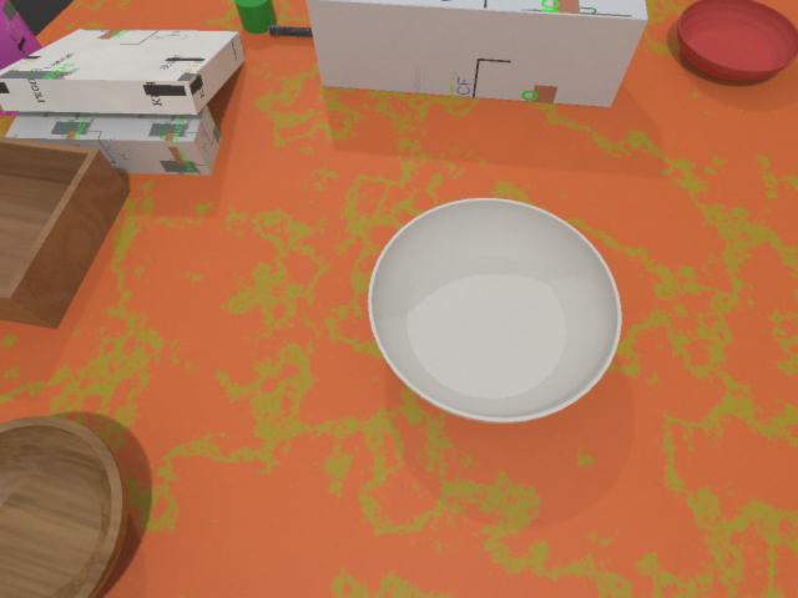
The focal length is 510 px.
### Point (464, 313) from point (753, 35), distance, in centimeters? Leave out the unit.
36.2

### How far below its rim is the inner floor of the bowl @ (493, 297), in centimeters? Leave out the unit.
3.2

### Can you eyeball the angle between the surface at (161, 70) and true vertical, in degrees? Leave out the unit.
69

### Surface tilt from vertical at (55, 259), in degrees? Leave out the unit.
0

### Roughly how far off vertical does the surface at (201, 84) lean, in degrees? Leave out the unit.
0

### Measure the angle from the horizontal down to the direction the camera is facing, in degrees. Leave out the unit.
62

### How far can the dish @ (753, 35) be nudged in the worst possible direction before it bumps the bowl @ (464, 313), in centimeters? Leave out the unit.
21.2

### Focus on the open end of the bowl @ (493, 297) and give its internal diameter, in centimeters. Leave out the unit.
13.3

